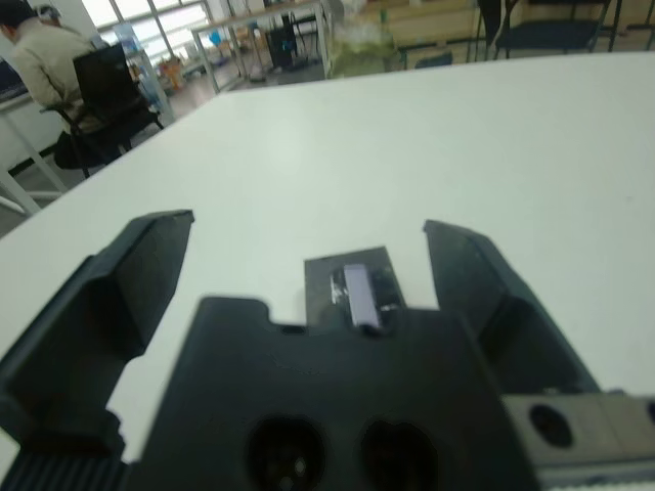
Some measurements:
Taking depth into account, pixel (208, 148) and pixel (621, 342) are 49cm apart.
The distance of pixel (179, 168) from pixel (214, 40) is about 569cm.
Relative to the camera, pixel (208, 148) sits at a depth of 47cm.
